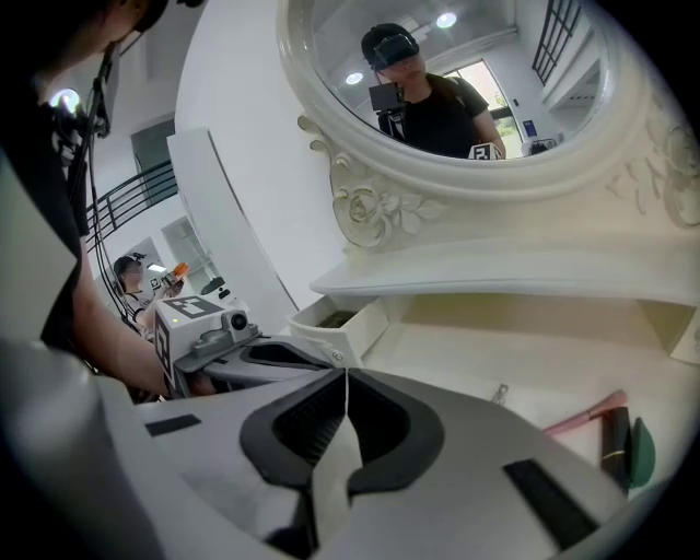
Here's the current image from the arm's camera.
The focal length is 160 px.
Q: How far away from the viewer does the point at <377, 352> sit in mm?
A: 229
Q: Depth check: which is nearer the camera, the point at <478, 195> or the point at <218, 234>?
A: point at <478, 195>
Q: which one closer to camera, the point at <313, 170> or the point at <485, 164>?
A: point at <485, 164>
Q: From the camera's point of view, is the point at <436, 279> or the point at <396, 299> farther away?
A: point at <396, 299>
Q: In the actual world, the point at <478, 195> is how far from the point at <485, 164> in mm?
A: 38
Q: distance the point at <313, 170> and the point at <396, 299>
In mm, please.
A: 363
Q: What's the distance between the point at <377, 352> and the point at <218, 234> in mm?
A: 944
